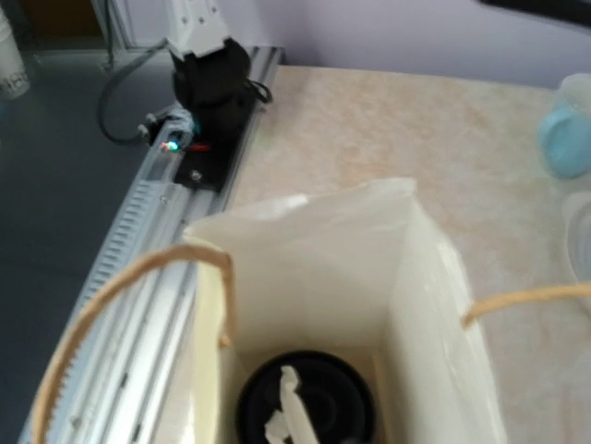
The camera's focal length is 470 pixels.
Operator: What's the depth to point x=473, y=262, in cm?
Robot: 49.0
Operator: Camera distance of the bag at pixel x=314, y=268, in cm?
Robot: 26.5
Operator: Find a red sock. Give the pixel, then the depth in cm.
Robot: not in view
Operator: Camera-to-point x=541, y=280 range, in cm?
Robot: 46.9
